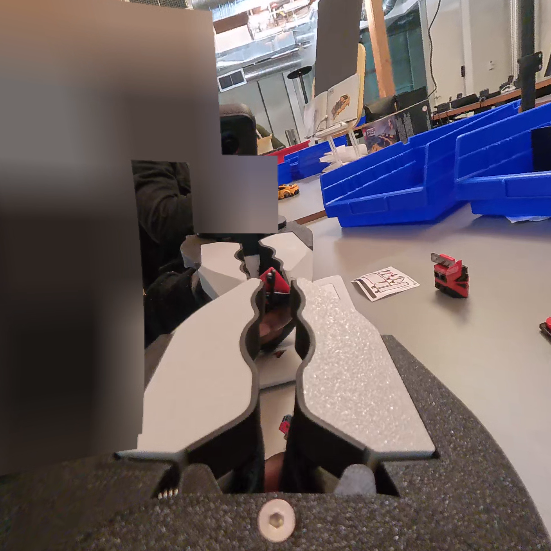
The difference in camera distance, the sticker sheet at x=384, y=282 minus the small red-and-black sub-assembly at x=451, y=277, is 7.3 cm.
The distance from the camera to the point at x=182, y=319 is 29.4 cm.
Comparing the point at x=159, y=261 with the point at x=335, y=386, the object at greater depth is the point at x=159, y=261.
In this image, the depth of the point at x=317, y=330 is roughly 9.6 cm.
